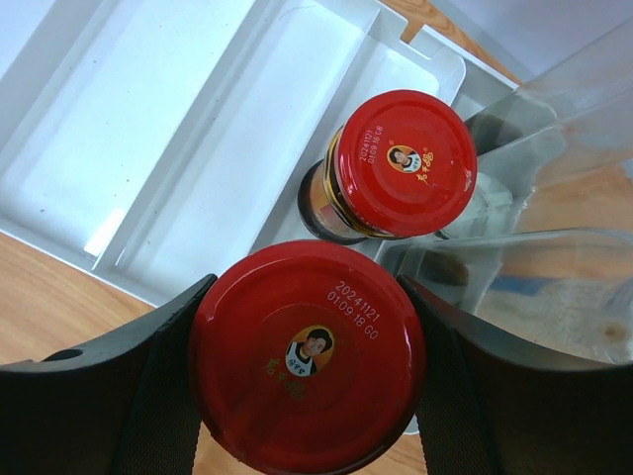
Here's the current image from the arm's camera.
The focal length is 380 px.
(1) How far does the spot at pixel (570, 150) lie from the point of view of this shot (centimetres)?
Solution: 19.0 centimetres.
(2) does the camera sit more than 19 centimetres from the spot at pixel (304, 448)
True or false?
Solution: False.
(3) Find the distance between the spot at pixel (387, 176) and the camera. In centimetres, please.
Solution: 16.5 centimetres.
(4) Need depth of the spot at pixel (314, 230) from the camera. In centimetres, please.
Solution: 27.3 centimetres.
